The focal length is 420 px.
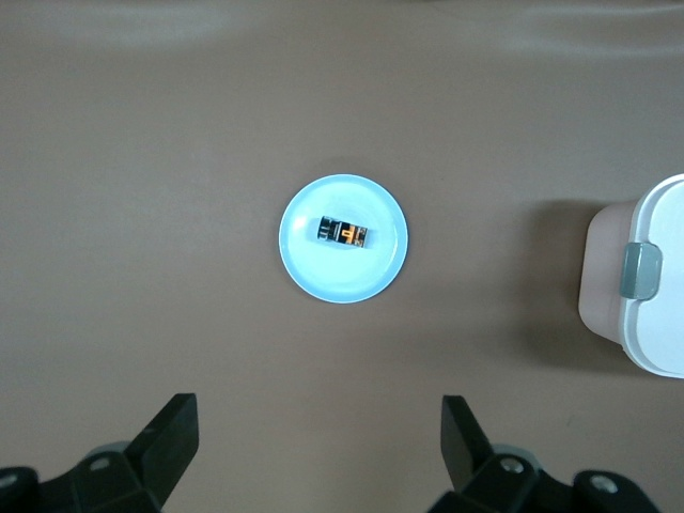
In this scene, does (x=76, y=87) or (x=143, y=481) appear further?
(x=76, y=87)

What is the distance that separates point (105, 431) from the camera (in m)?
0.618

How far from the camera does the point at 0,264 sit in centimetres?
60.6

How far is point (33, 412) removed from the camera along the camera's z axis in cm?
61.5

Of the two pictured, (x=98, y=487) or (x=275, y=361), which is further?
(x=275, y=361)

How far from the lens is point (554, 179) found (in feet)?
2.030

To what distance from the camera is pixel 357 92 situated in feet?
1.993

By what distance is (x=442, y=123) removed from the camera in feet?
2.008

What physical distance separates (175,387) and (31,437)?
229mm

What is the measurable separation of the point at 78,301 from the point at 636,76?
0.897m

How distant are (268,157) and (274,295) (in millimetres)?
203

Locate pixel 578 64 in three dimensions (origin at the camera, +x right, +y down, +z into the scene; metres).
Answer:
(0.348, -0.293, 0.613)

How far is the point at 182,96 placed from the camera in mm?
602

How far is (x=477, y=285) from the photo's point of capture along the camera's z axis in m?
0.623

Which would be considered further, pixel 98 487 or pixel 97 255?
pixel 97 255

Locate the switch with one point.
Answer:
(344, 230)

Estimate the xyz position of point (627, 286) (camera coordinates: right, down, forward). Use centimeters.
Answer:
(32.7, 3.0, 47.5)

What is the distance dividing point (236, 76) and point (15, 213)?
382 millimetres
